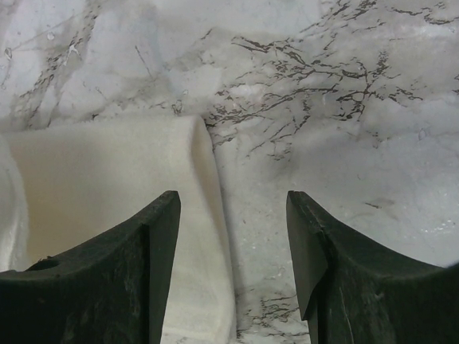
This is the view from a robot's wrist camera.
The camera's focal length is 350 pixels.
Compute the lateral displacement of the towel at x=98, y=166 from the center of the fingertips.
88 mm to the left
How far does the TCP still need to travel forward to reach the level of the towel at x=98, y=166?
53 mm
